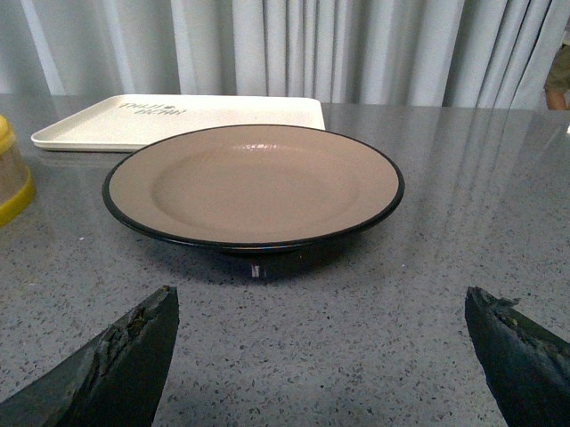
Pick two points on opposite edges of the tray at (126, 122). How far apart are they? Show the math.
True size ~ 38.3 cm
Edge pixels: (55, 122), (323, 122)
Size in the image = 323 - 55 = 268 px
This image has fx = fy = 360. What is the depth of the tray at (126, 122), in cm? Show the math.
Depth = focal length * true size / size in the image = 360 * 38.3 / 268 = 51.4 cm
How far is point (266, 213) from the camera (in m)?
0.285
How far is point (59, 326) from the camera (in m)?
0.202
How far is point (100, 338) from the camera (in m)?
0.077
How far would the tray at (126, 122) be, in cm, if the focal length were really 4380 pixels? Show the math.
Depth = focal length * true size / size in the image = 4380 * 38.3 / 268 = 625.9 cm
